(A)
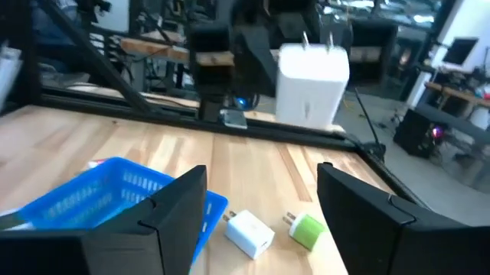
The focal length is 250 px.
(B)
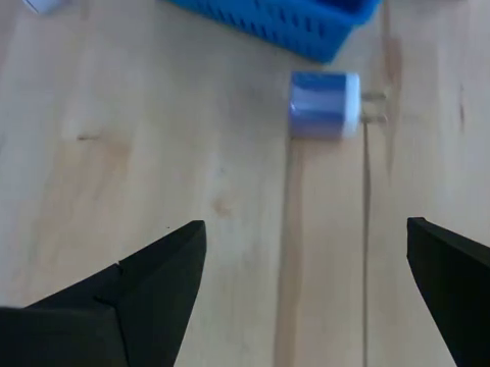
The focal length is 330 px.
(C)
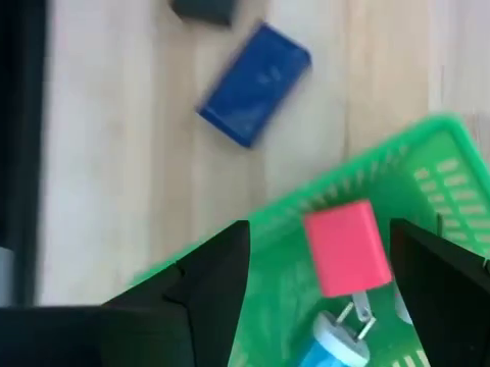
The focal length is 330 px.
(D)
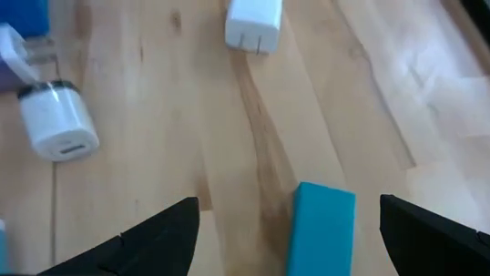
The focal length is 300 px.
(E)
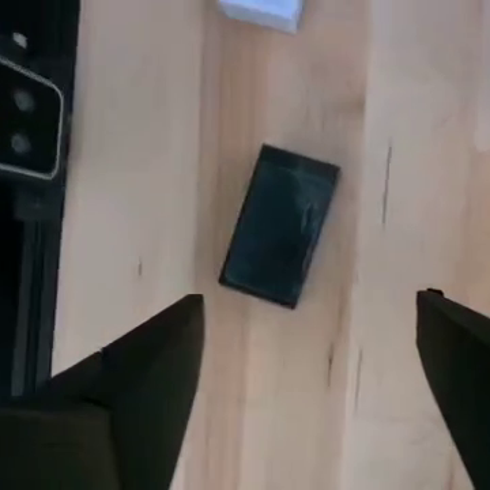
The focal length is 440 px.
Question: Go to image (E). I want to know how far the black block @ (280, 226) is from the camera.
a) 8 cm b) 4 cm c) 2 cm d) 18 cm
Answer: d) 18 cm

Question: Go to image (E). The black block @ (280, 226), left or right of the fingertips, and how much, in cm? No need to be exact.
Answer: 1 cm left

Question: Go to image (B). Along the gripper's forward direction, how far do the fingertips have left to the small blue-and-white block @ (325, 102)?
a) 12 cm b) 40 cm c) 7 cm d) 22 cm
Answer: c) 7 cm

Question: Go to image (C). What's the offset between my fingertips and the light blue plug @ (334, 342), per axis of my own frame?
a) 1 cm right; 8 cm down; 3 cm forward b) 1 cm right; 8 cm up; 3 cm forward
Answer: a) 1 cm right; 8 cm down; 3 cm forward

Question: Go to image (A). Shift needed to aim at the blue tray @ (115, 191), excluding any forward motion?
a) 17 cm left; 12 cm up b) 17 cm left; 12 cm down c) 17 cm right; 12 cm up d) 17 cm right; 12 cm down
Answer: b) 17 cm left; 12 cm down

